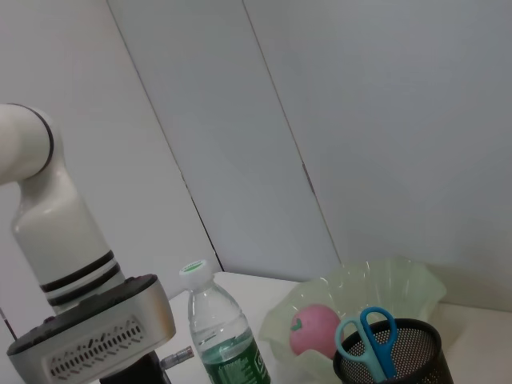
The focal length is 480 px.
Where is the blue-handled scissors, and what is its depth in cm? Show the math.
Pixel: (376, 358)
Edges: (366, 308), (366, 367)
Apparent span = 367 - 308 = 59 px
Real span ≈ 4.5 cm
Depth = focal length * real span / apparent span = 480 * 4.5 / 59 = 36.6 cm
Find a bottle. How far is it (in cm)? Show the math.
Pixel: (221, 332)
Edges: (192, 338), (244, 317)
Apparent span = sqrt((244 - 192)^2 + (338 - 317)^2) = 56 px
Real span ≈ 5.8 cm
Depth = focal length * real span / apparent span = 480 * 5.8 / 56 = 49.7 cm
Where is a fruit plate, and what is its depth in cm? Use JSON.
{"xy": [398, 284], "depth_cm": 60.2}
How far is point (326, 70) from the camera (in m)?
0.580
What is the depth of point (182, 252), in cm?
100.3
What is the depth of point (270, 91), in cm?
67.7
